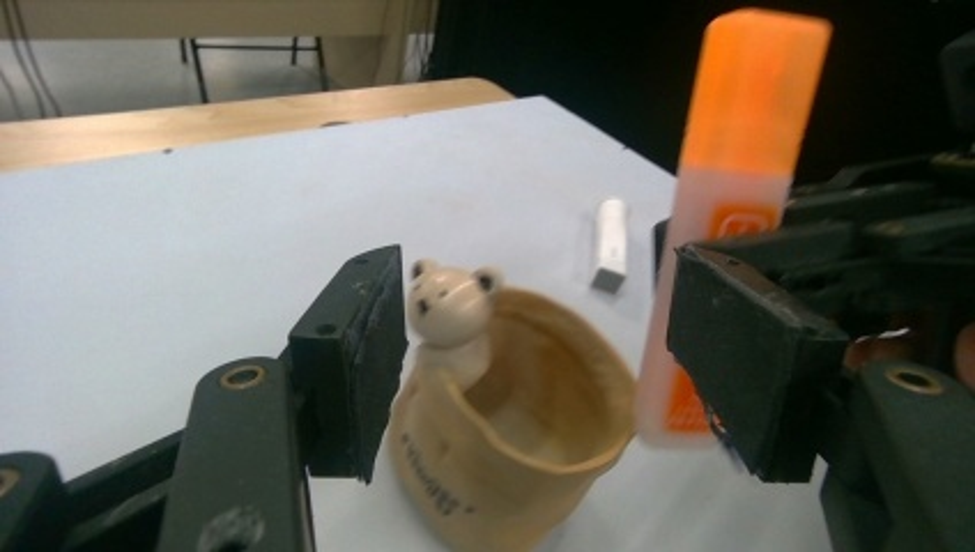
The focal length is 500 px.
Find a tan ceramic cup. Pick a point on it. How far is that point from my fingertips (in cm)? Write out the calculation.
Where the fingertips would meet: pixel (531, 285), depth ≈ 11.2 cm
Tan ceramic cup: pixel (502, 447), depth ≈ 14.4 cm
Forward = object depth − fingertip depth = 14.4 − 11.2 = 3.2 cm
Right of the fingertips ≈ -0.6 cm
Down from the fingertips ≈ 4.7 cm
Total distance = √(forward² + right² + down²) = √(3.2² + (-0.6)² + 4.7²) = 5.7 cm
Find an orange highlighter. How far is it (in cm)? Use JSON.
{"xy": [762, 51], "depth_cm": 11.6}
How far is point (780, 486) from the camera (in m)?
0.25
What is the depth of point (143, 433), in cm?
19.6
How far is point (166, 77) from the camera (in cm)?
177.7
